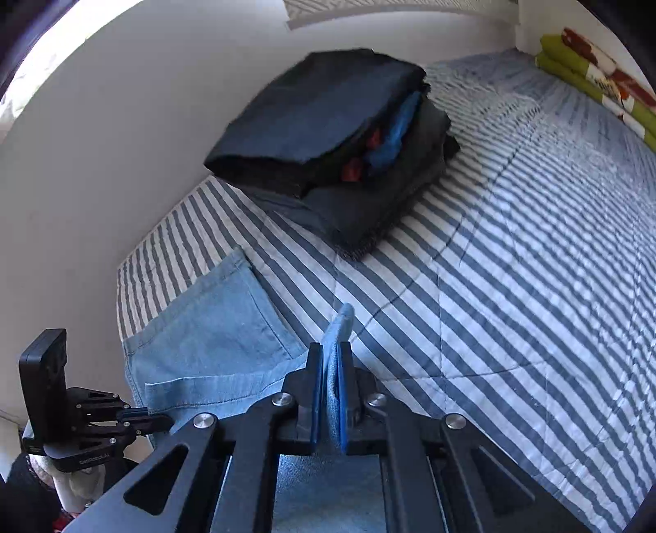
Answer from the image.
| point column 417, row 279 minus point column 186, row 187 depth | -0.193 metres |
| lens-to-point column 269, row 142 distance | 0.214 metres |
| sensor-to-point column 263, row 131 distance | 0.227 metres |
